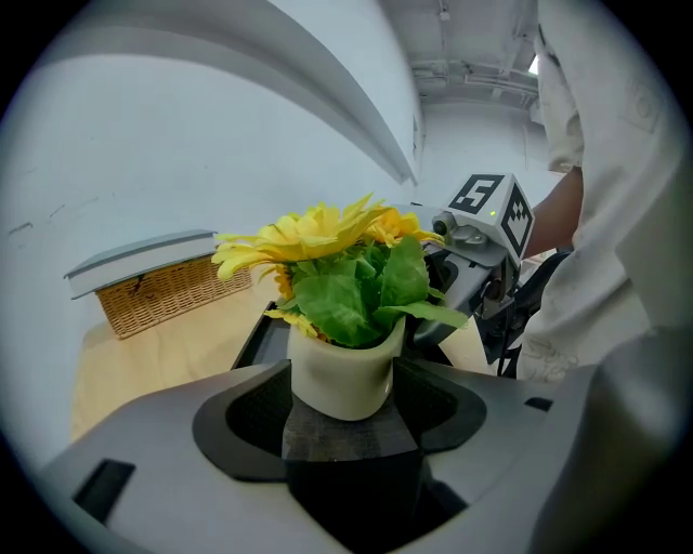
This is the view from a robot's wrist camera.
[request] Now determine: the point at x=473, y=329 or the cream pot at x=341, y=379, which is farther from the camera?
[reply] The point at x=473, y=329.
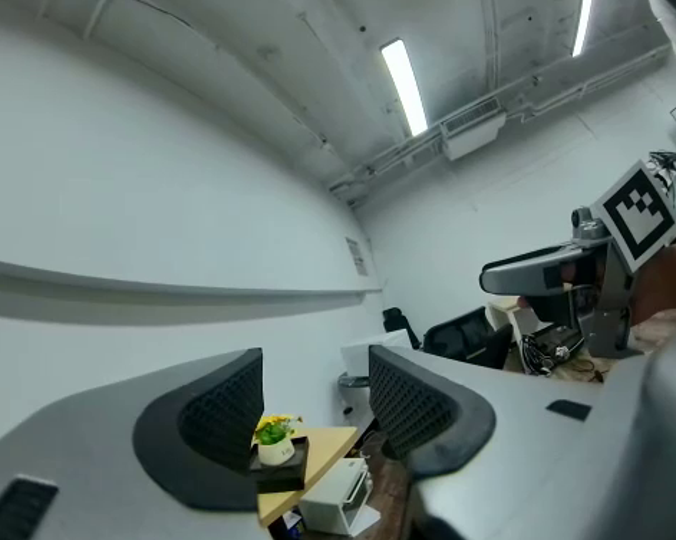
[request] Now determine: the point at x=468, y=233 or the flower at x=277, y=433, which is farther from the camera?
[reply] The point at x=468, y=233.
